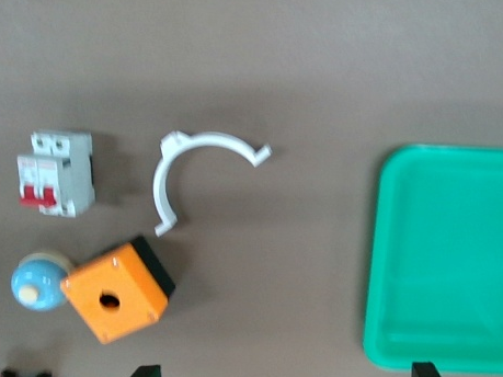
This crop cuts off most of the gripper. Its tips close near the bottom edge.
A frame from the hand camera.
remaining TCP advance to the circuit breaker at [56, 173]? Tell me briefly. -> Roughly 0.234 m ahead of the tips.
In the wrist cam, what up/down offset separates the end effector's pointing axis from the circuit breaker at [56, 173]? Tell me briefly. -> Around 0.073 m up, I think.
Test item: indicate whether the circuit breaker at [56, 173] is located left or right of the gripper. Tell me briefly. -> From what I can see, left.
